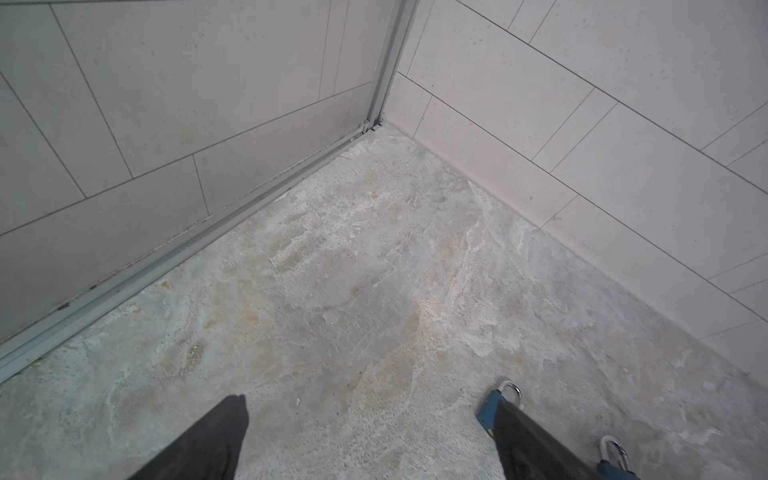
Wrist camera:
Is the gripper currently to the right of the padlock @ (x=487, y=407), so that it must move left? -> Nope
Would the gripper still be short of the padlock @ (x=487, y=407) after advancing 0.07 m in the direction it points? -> Yep
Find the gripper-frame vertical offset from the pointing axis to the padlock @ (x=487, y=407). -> 0.163 m down
